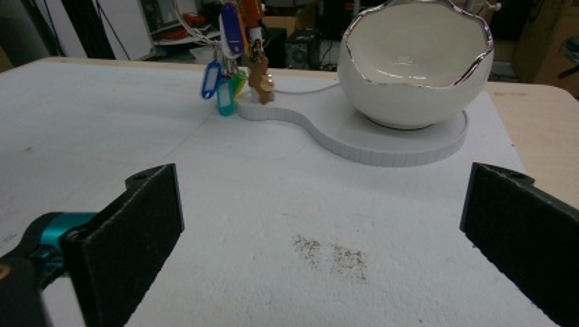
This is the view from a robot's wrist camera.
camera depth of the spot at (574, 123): 32.6 cm
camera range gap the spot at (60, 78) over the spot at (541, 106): 14.4 cm
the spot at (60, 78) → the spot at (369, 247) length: 57.5 cm
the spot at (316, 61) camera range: 183.6 cm
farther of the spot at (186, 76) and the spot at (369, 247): The spot at (186, 76)
